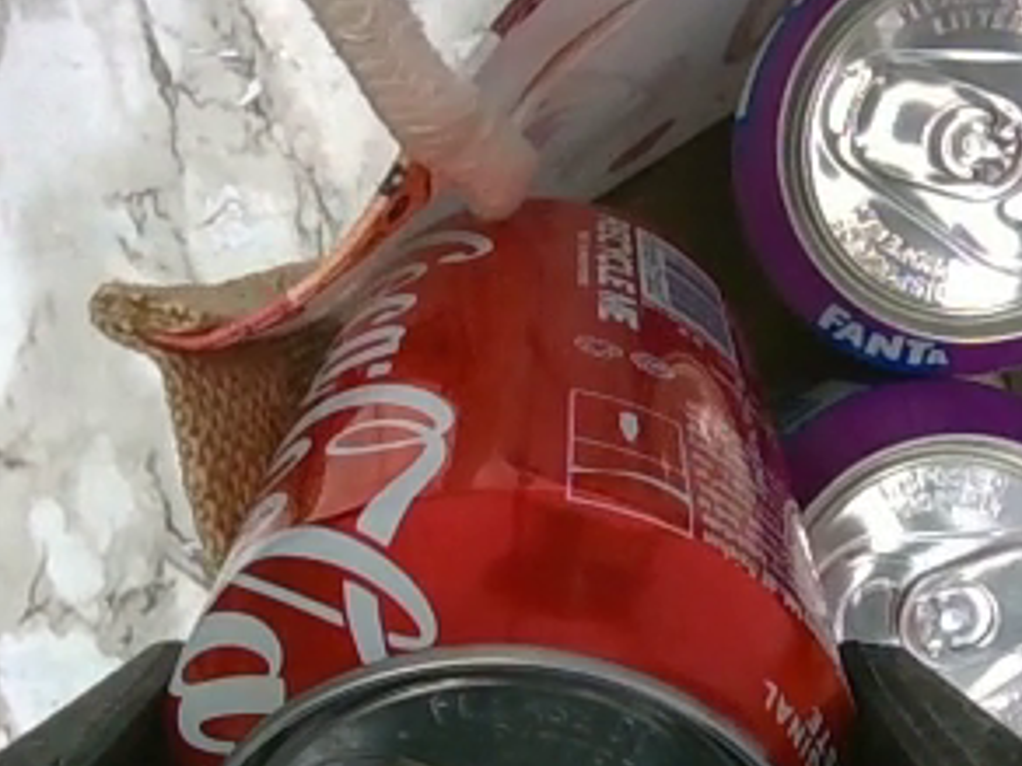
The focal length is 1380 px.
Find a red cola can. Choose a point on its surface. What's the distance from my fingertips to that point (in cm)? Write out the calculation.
Where the fingertips would meet: at (524, 665), depth ≈ 14.9 cm
Red cola can: at (516, 708), depth ≈ 10.6 cm
Ahead = object depth - fingertip depth = 10.6 - 14.9 = -4.3 cm
Right of the fingertips ≈ 0.1 cm
Down from the fingertips ≈ -0.2 cm
Distance = √(ahead² + right² + down²) = √((-4.3)² + 0.1² + (-0.2)²) = 4.3 cm
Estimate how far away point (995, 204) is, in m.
0.189
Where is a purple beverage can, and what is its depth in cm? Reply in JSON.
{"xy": [957, 120], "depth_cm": 18.7}
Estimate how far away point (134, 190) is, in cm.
31.7
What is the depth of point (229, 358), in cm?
16.3
